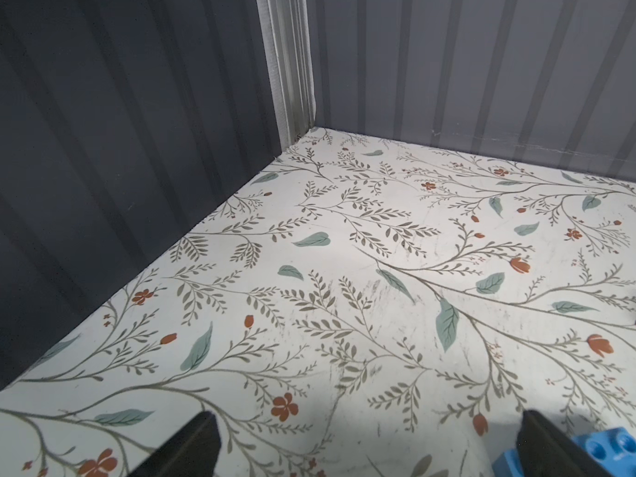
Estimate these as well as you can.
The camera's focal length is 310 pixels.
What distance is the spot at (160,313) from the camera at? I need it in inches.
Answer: Close to 9.3 inches.
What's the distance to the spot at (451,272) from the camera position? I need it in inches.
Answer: Somewhere near 9.2 inches.
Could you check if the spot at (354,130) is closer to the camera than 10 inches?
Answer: no
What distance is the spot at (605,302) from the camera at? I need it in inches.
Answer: Somewhere near 7.8 inches.
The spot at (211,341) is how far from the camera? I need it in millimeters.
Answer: I'd estimate 215 millimeters.
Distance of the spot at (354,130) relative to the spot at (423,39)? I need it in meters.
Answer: 0.151 meters
